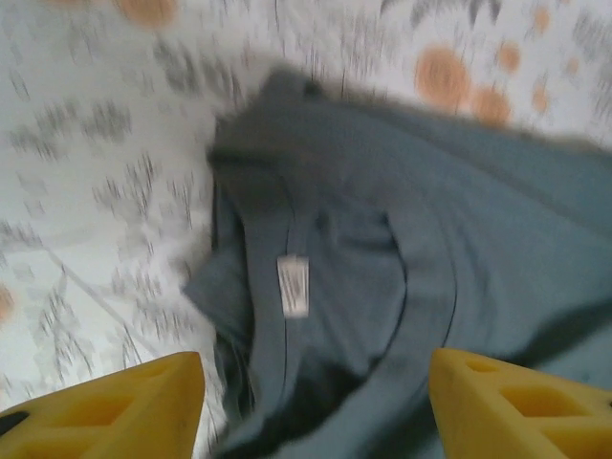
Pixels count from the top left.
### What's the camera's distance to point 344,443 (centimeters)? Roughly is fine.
19 centimeters.

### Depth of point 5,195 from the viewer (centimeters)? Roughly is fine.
17 centimeters.

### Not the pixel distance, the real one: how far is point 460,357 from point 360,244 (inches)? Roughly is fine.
5 inches.

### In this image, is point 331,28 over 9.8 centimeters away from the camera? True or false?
True.

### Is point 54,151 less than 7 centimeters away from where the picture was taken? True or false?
False.

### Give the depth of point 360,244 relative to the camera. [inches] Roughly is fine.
8 inches.

